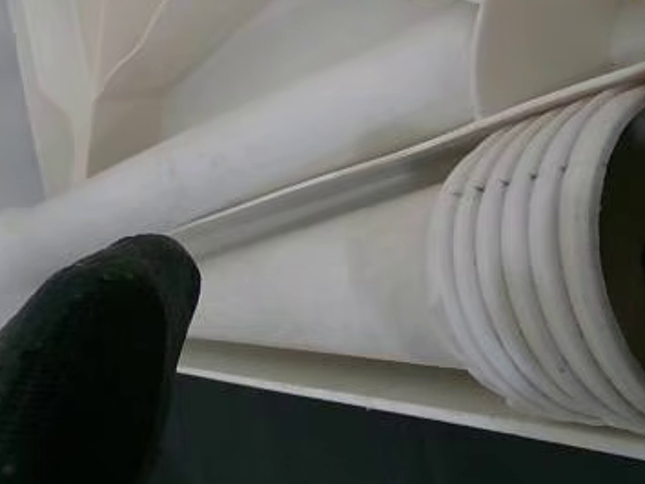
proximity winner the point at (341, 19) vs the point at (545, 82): The point at (545, 82).
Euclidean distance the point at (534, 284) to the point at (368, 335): 47 mm.
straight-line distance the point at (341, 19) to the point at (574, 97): 88 mm.
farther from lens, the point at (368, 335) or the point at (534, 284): The point at (368, 335).
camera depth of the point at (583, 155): 83 mm.
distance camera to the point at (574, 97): 90 mm.
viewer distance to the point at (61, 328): 72 mm.
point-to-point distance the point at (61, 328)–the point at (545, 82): 71 mm.
